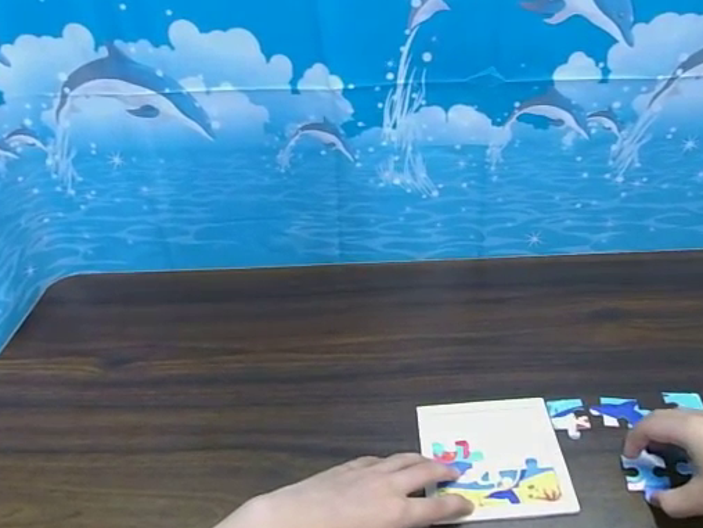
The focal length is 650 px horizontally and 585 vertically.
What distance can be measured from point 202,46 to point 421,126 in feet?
0.747

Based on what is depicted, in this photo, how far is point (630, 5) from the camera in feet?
1.750

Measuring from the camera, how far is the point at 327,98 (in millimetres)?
617

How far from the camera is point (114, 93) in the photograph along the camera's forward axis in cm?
63.7

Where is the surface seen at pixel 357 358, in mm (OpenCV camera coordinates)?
(6, 98, 649)

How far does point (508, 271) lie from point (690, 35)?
0.324m

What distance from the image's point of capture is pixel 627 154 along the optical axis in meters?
0.639

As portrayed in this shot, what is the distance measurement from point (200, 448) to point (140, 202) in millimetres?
303

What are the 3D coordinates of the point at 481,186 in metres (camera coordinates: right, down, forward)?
(0.138, -0.092, 0.684)

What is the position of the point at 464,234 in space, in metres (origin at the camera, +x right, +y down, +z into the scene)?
(0.126, -0.038, 0.730)

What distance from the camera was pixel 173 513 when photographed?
544 mm

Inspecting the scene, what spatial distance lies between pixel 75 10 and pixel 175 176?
20.6 centimetres

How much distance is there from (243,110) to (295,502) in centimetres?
39.6

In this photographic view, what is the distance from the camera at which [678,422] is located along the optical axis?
18.46 inches

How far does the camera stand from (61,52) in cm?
61.3

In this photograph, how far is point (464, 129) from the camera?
2.094ft

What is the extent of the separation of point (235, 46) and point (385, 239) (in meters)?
0.287

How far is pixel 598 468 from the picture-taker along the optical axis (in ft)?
1.731
